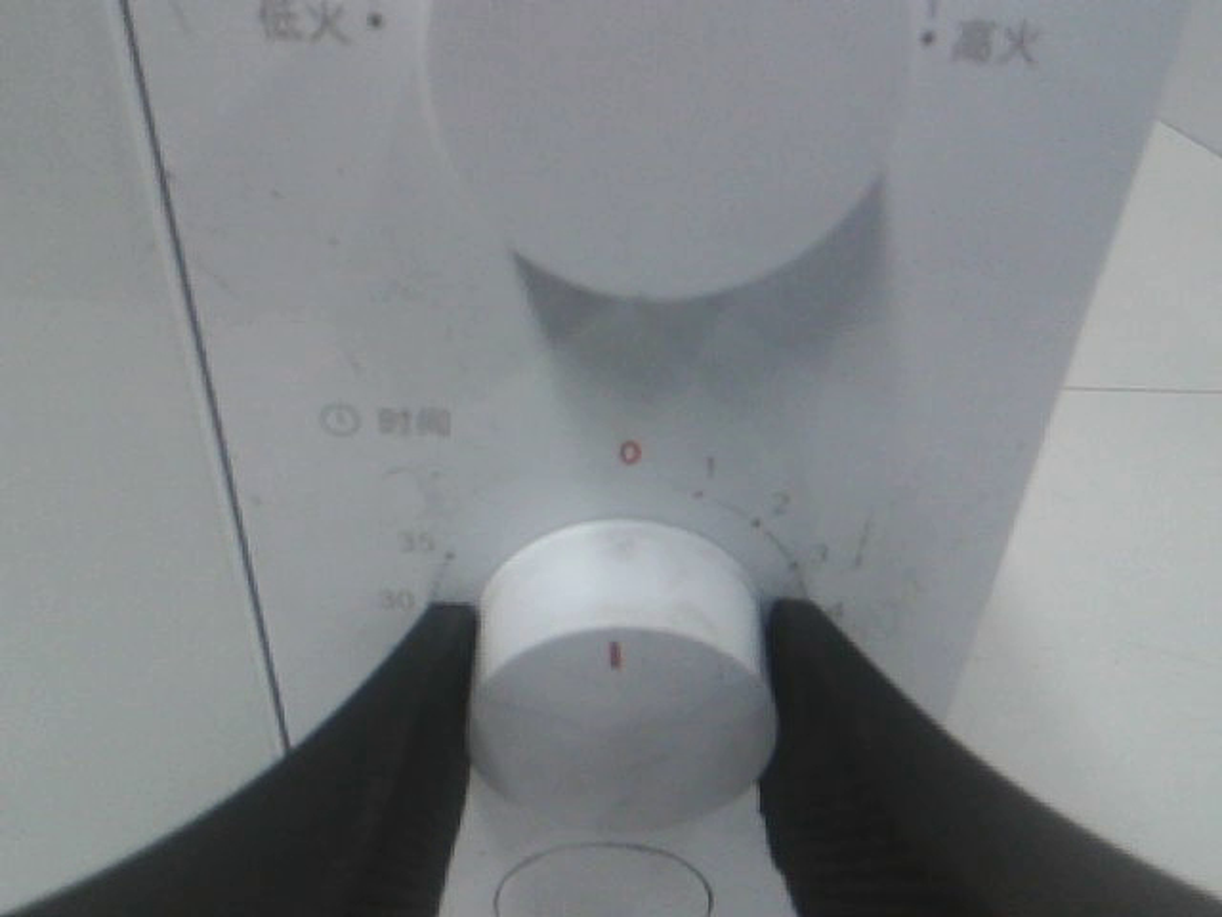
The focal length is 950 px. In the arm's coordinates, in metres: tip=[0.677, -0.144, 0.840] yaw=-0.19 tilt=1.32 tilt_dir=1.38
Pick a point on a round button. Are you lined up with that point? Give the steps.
Round button: pixel (602, 889)
Going straight down, the gripper lands at: (612, 668)
Error right in the image ~ -0.002 m
Error up in the image ~ 0.003 m
Image right, in the arm's axes = (cos(yaw), sin(yaw)) = (cos(-0.19), sin(-0.19)) = (0.982, -0.189)
Image up, in the arm's axes = (-sin(yaw), cos(yaw)) = (0.189, 0.982)
Move = error right * image right + error up * image up = -0.002 * (0.982, -0.189) + 0.003 * (0.189, 0.982) = (-0.001, 0.003) m
New position = tip + move = (0.677, -0.144) + (-0.001, 0.003) = (0.676, -0.141) m
Distance to move = sqrt((-0.001)**2 + 0.003**2) = 0.003 m
Lined up (within 0.02 m)? 0.003 < 0.02, so yes
